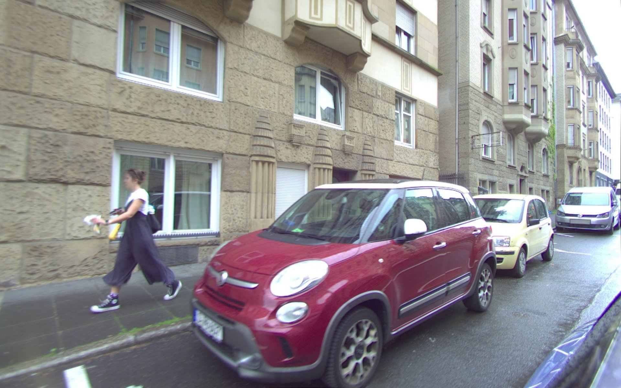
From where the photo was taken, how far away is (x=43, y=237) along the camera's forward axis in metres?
4.82

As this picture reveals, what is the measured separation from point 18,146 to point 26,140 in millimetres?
130

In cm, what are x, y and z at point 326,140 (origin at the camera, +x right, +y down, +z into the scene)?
(55, -128, 853)

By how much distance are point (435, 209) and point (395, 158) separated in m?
7.50

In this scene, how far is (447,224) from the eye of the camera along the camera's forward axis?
353 cm

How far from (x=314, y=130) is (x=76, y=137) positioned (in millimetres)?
5122

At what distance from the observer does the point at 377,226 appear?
516cm

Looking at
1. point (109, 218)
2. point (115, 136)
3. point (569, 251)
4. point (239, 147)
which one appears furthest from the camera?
point (569, 251)

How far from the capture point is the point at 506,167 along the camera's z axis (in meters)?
17.6

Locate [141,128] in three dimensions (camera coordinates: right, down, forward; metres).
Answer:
(-2.92, -1.06, 5.69)

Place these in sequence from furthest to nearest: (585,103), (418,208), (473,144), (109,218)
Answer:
1. (585,103)
2. (473,144)
3. (109,218)
4. (418,208)

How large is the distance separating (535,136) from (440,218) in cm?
2144

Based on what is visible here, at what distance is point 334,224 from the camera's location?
4.50 m

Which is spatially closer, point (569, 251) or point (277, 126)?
point (277, 126)

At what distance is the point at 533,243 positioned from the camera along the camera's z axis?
623 cm

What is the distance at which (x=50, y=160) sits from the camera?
16.0 ft

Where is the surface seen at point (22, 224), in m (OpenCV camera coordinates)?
(-4.12, 0.48, 4.66)

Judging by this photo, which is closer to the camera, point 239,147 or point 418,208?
point 418,208

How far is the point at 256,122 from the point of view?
7.22 meters

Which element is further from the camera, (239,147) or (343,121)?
(343,121)

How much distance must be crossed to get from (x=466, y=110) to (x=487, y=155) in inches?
99.5

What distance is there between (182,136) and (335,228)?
3577 mm

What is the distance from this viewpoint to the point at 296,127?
7.85m
